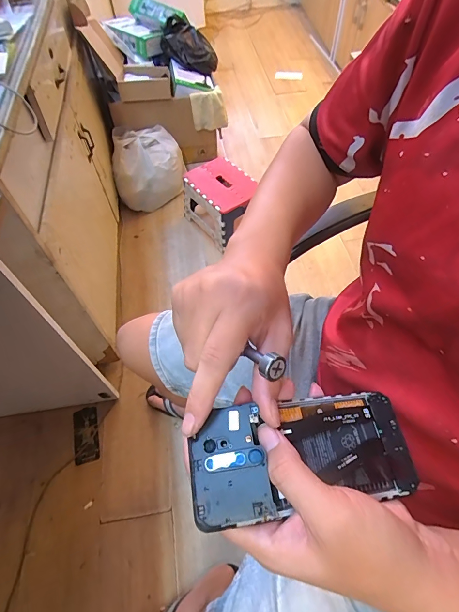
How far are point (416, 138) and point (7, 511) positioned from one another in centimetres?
120.8

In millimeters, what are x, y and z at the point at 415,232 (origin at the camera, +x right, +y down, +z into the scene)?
(134, -53, 253)

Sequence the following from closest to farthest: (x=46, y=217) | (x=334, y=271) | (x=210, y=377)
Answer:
(x=210, y=377)
(x=46, y=217)
(x=334, y=271)

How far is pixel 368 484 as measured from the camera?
9.50 inches

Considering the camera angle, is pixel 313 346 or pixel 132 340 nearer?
pixel 313 346

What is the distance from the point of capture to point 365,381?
345mm

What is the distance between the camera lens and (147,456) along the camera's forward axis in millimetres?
987

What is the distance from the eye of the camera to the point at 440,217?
0.233 meters

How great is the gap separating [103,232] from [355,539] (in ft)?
4.093

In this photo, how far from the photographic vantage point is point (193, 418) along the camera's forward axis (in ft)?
0.754

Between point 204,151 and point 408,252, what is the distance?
1596 millimetres

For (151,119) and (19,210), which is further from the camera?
(151,119)

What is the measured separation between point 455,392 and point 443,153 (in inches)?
6.52

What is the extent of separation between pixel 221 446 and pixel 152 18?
6.479ft

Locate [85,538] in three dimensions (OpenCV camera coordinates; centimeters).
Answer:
(-37.1, 59.9, 90.4)

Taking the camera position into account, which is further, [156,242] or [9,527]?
[156,242]

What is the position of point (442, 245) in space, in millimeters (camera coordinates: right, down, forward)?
(142, -40, 234)

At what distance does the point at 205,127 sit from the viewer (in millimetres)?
1551

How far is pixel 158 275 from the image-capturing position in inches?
52.77

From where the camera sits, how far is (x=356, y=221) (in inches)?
22.21

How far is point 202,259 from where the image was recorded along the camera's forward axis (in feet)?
4.594

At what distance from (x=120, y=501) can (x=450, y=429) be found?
0.933m

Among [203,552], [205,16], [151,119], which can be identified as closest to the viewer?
[203,552]
